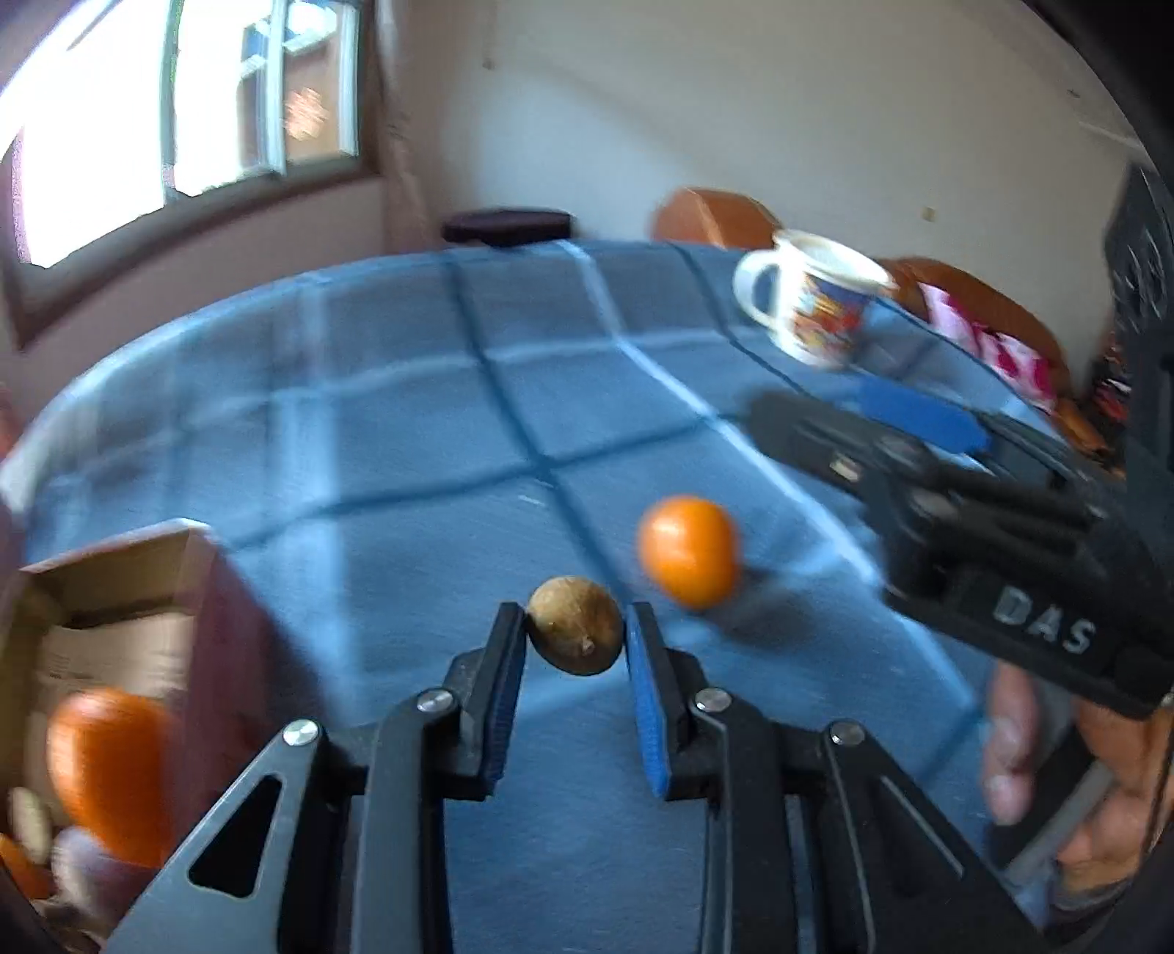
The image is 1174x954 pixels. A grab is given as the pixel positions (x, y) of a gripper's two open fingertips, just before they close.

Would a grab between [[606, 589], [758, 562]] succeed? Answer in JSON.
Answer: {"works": true}

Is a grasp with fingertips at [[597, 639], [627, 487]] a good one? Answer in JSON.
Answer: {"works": false, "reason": "slips"}

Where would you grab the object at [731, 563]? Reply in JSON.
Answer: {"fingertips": [[612, 541], [757, 600]]}

